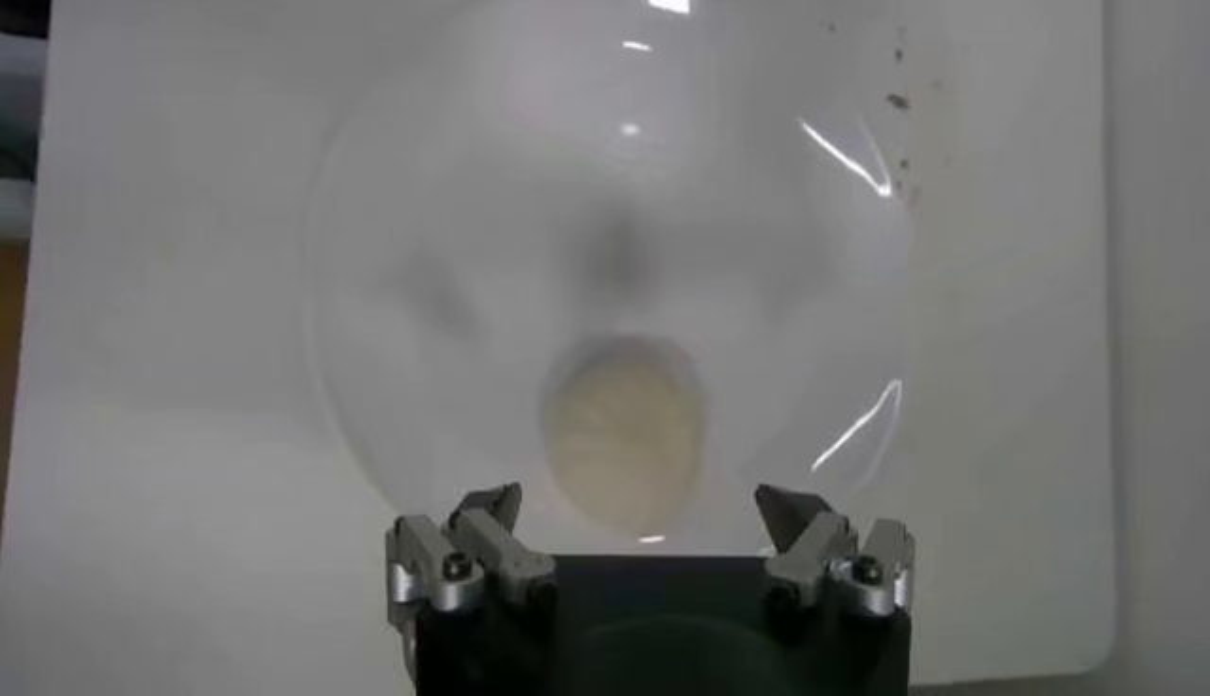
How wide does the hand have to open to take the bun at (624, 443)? About 8.8 centimeters across.
